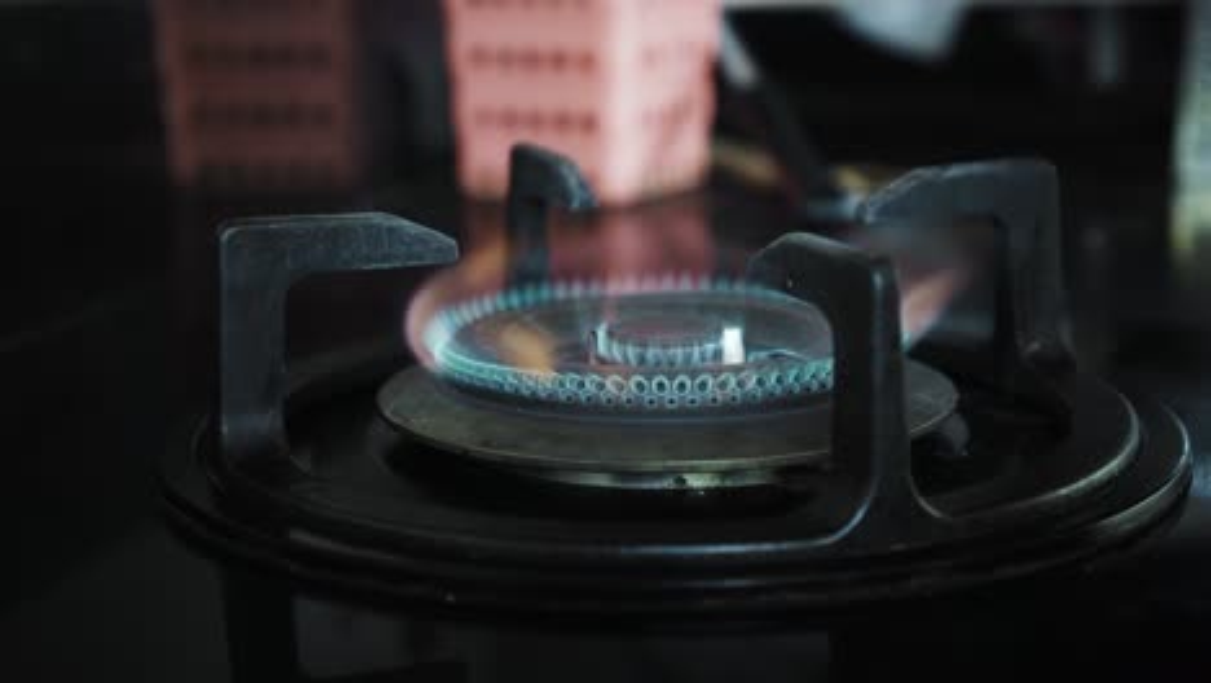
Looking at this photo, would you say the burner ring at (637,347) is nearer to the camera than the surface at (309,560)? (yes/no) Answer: no
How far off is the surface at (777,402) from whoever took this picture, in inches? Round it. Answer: about 19 inches
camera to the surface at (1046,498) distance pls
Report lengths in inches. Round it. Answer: about 17 inches
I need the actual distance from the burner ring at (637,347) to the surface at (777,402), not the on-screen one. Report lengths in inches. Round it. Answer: about 2 inches
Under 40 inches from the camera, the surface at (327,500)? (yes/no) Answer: yes
